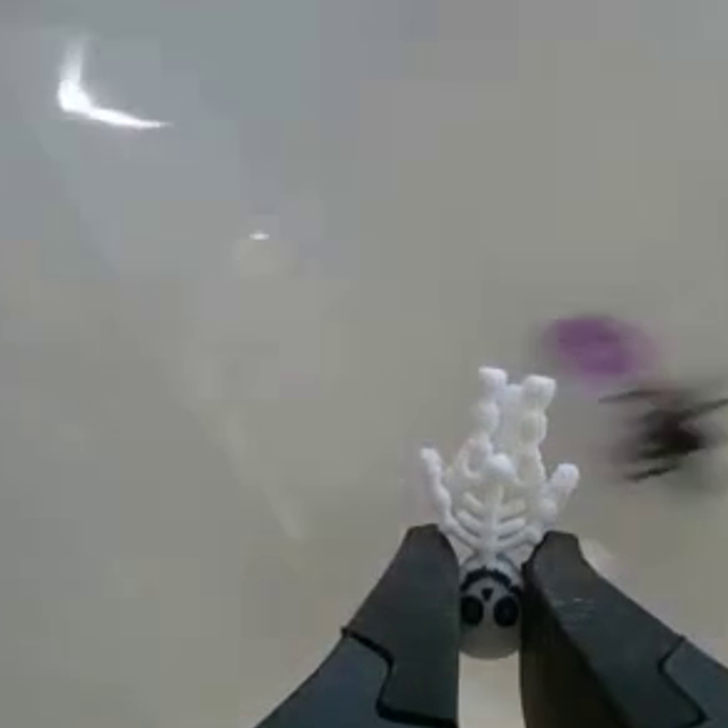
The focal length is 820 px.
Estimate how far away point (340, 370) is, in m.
0.206
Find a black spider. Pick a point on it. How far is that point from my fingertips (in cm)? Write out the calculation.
Where the fingertips would meet: at (511, 583), depth: about 10.9 cm
Black spider: at (674, 427), depth: about 19.9 cm
Ahead = object depth - fingertip depth = 19.9 - 10.9 = 9.0 cm
Right of the fingertips: about 4.9 cm
Down from the fingertips: about -2.3 cm
Total distance = sqrt(ahead^2 + right^2 + down^2) = sqrt(9.0^2 + 4.9^2 + (-2.3)^2) = 10.5 cm
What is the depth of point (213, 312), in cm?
20.9
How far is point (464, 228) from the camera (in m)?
0.205
